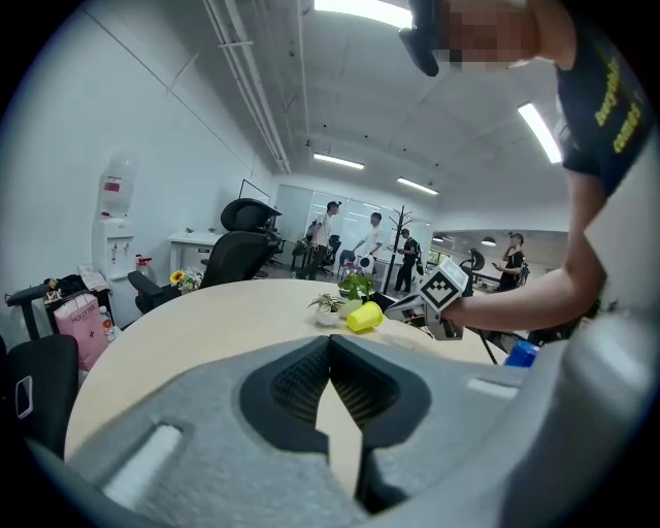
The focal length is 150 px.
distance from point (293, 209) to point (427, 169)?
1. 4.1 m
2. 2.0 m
1
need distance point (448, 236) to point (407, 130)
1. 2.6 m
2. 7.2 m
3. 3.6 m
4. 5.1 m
3
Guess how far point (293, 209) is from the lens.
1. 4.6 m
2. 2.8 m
1
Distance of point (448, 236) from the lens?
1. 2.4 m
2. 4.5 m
2
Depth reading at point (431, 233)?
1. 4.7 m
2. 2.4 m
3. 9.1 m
1
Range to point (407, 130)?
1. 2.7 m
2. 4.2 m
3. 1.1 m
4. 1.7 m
1
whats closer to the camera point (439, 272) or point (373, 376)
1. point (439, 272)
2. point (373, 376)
2
